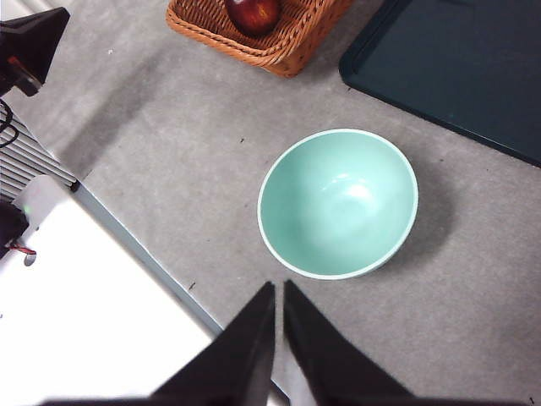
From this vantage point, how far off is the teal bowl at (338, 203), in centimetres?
about 33.5 centimetres
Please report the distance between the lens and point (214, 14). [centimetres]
about 46.6 centimetres
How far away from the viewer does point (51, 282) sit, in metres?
about 0.425 metres
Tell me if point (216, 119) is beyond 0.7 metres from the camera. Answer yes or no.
no
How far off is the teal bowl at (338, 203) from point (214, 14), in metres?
about 0.295 metres
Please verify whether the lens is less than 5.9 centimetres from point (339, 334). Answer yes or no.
no
